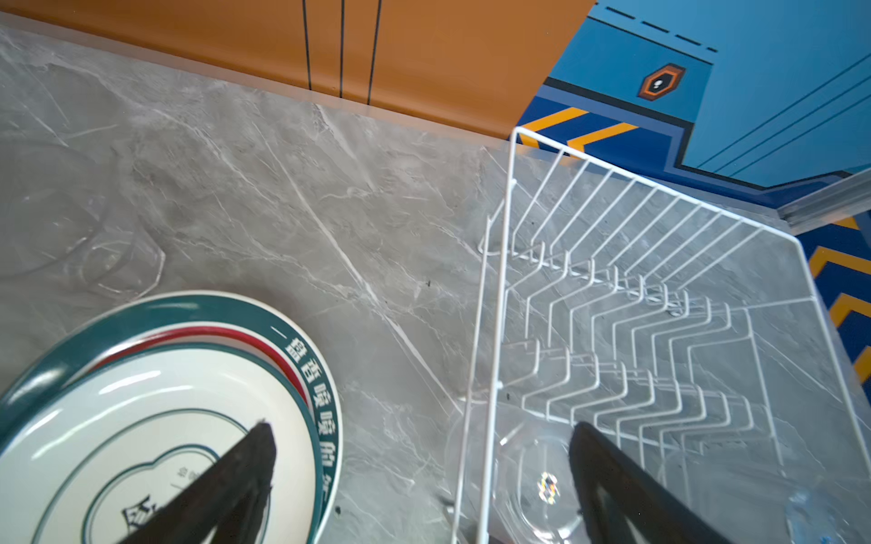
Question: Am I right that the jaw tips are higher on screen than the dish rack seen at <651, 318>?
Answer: no

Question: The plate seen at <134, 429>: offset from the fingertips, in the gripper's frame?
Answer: left 7.2 inches, then down 3.4 inches, then forward 2.8 inches

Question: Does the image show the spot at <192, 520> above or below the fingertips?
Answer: below

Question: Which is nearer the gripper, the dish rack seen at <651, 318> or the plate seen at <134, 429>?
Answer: the plate

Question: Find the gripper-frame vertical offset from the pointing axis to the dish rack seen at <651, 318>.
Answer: down 5.4 inches

